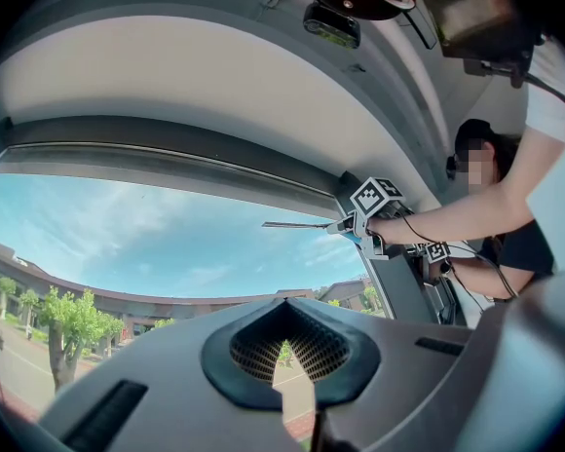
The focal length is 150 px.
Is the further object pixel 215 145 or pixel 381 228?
pixel 215 145

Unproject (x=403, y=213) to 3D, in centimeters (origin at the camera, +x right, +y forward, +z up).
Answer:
(25.5, 25.8, 2.7)

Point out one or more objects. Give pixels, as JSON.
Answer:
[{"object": "squeegee blade", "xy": [299, 225]}]

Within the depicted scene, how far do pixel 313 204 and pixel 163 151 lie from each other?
559 millimetres

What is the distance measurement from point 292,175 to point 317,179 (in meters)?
0.116

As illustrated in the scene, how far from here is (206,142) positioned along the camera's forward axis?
386 millimetres

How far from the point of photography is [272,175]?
0.510 m

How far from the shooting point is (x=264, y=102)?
1.139 ft

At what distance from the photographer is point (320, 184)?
1.961 ft

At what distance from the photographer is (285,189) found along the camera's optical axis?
538 mm

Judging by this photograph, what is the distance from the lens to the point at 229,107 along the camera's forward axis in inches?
13.41

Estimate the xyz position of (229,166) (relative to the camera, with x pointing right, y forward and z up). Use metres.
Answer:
(-0.172, 0.443, 0.195)

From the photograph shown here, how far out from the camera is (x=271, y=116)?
1.263 feet

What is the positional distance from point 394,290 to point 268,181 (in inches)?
22.23

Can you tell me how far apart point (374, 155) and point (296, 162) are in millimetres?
352

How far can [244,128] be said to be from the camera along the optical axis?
1.321ft

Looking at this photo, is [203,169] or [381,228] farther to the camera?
[203,169]
